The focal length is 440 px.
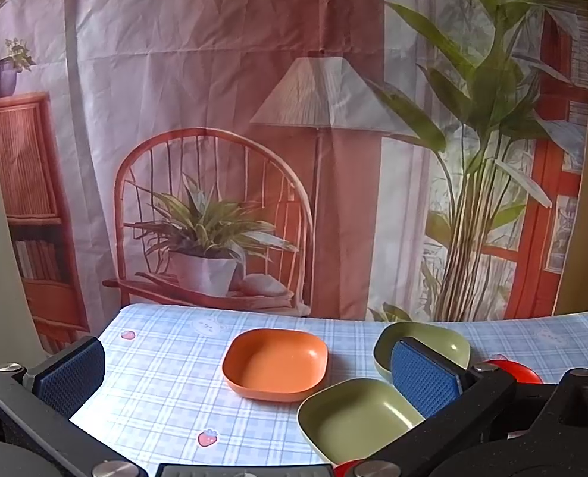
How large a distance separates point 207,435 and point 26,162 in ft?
2.42

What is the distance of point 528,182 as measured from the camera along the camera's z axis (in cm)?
73.4

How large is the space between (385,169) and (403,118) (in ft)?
0.32

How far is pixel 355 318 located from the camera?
0.91 metres

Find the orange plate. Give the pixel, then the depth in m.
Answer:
(276,363), 0.671 m

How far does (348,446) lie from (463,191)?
1.598 ft

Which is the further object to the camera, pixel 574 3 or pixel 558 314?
pixel 558 314

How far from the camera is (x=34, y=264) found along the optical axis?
3.215ft

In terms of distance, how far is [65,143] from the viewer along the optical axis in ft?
2.75

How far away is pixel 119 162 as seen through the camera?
2.760ft

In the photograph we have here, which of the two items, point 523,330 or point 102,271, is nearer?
point 523,330

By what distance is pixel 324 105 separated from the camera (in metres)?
0.74

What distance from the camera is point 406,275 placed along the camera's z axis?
2.797ft

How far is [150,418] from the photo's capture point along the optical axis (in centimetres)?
54.9

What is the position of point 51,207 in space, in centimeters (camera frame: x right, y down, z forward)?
(-55.2, -7.2, 91.1)

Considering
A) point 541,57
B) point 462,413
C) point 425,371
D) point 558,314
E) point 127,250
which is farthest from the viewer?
point 127,250

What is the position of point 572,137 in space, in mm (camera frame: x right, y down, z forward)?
(516, -180, 687)

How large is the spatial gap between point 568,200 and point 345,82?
475 millimetres
